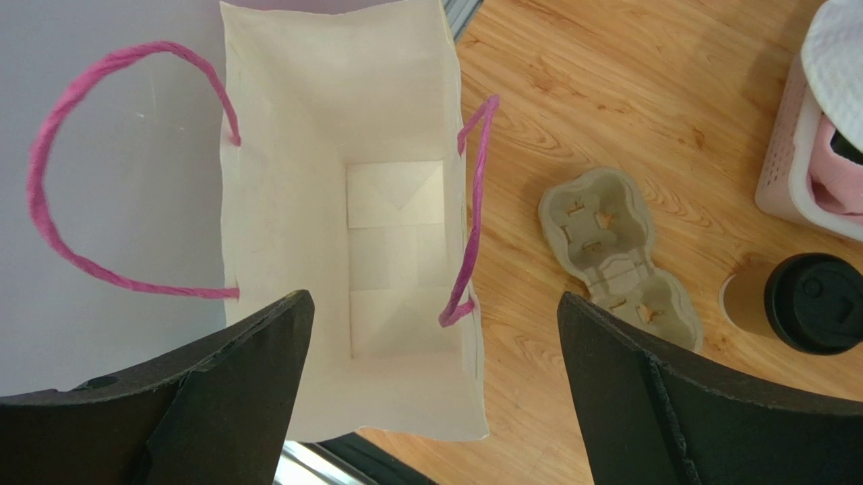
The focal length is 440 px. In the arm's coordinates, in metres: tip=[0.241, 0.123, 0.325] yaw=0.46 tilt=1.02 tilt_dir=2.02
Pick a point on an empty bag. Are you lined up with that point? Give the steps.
Empty bag: at (394, 252)
Where the gripper would land if lowered straight down: (434, 307)
Offset right in the image: about -0.042 m
Offset up in the image: about 0.055 m
Image right, in the arm's axes = (cos(yaw), sin(yaw)) = (cos(0.46), sin(0.46)) = (0.896, 0.444)
Image up, in the arm's axes = (-sin(yaw), cos(yaw)) = (-0.444, 0.896)
Move = offset right * image right + offset up * image up = -0.042 * (0.896, 0.444) + 0.055 * (-0.444, 0.896) = (-0.062, 0.031) m
Target = tip + move = (0.241, 0.123) + (-0.062, 0.031) = (0.179, 0.154) m
Distance to move = sqrt((-0.062)^2 + 0.031^2) = 0.069 m
Lined up (within 0.02 m)? 0.069 >= 0.02, so no
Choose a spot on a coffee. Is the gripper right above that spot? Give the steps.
Coffee: at (816, 303)
Where the gripper would land if lowered straight down: (434, 307)
Offset right in the image: about 0.321 m
Offset up in the image: about 0.004 m
Image right, in the arm's axes = (cos(yaw), sin(yaw)) = (cos(0.46), sin(0.46)) = (0.896, 0.444)
Image up, in the arm's axes = (-sin(yaw), cos(yaw)) = (-0.444, 0.896)
Move = offset right * image right + offset up * image up = 0.321 * (0.896, 0.444) + 0.004 * (-0.444, 0.896) = (0.286, 0.146) m
Target = tip + move = (0.241, 0.123) + (0.286, 0.146) = (0.527, 0.269) m
Distance to move = sqrt(0.286^2 + 0.146^2) = 0.321 m
Lined up (within 0.02 m)? 0.321 >= 0.02, so no
